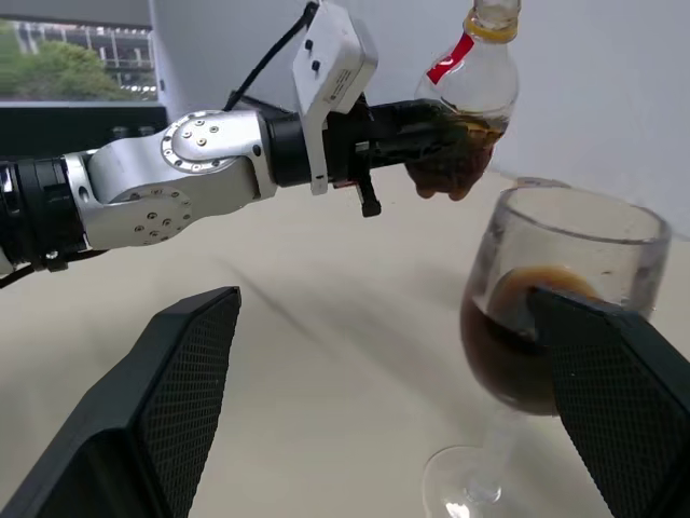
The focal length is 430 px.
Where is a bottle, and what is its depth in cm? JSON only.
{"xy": [468, 89], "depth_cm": 26.7}
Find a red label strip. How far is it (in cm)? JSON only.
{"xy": [466, 43], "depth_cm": 25.7}
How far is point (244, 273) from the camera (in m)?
0.389
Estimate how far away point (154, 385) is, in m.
0.062
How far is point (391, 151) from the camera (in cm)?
28.1
